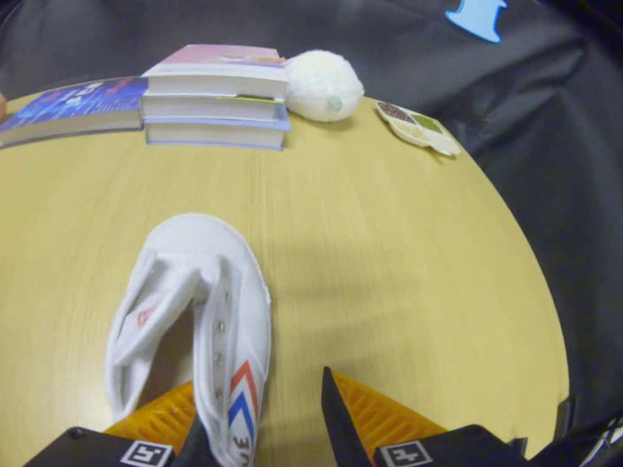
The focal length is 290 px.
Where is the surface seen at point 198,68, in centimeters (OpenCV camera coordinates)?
(-12.4, -23.2, 26.9)

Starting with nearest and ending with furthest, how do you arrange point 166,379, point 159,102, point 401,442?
1. point 401,442
2. point 166,379
3. point 159,102

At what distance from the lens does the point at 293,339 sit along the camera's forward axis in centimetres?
18.9

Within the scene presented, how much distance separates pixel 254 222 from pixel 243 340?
132 mm

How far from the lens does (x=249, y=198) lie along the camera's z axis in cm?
26.9

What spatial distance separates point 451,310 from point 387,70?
0.664 meters

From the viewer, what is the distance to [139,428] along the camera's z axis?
0.224ft

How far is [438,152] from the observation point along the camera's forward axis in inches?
19.24

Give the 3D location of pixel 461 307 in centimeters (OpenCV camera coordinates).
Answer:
(15.4, 8.0, 25.4)

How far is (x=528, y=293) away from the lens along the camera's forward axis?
0.312m

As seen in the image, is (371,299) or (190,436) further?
(371,299)

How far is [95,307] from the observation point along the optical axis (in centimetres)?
15.7

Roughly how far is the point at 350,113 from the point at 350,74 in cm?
7.4

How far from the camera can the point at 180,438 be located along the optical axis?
0.069 metres

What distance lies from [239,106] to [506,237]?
1.407 ft

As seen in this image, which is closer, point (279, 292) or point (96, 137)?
point (279, 292)

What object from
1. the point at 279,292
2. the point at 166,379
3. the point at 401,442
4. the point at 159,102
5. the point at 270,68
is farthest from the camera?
the point at 270,68

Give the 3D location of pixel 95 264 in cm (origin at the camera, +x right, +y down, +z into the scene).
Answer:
(-16.9, 2.2, 17.8)

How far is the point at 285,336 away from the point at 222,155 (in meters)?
0.235

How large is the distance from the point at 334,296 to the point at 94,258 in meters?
0.199

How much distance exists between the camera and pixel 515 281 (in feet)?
1.036

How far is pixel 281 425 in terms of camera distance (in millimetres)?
144

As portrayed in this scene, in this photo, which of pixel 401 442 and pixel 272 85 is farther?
pixel 272 85
